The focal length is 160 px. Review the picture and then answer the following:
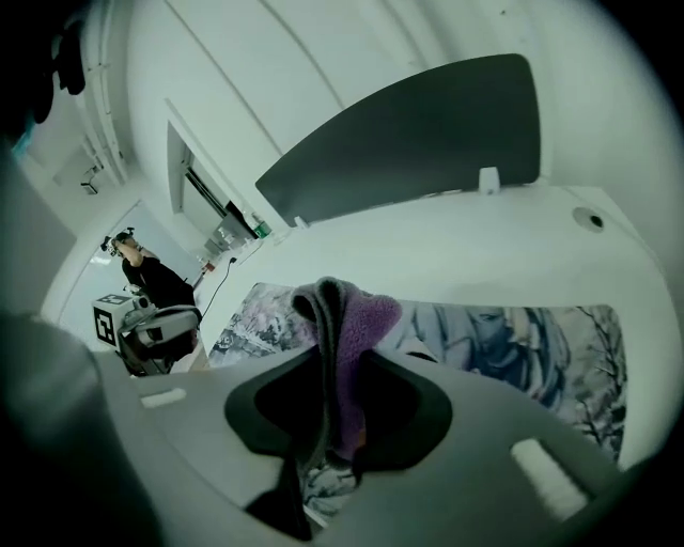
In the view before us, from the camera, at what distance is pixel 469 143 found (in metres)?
0.204

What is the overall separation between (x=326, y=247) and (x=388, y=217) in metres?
0.180

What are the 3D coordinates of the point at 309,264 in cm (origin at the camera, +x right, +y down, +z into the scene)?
(-8.8, -0.9, 42.1)

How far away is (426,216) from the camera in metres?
0.309

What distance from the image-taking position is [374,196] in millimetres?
399

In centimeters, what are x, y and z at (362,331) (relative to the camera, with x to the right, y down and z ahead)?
(1.2, 3.7, 9.0)

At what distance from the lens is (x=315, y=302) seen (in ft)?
0.318

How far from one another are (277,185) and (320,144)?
0.237 metres

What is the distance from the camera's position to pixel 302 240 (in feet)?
1.830

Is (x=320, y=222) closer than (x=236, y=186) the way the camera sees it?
Yes

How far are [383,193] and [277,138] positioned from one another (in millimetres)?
458

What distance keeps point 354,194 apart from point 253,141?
0.511m

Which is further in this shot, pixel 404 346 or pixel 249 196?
pixel 249 196

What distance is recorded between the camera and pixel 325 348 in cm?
9.0

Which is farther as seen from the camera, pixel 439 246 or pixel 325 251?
pixel 325 251

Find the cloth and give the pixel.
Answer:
(358, 322)

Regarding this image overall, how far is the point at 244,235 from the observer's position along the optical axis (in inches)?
38.51

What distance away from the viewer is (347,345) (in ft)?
0.285
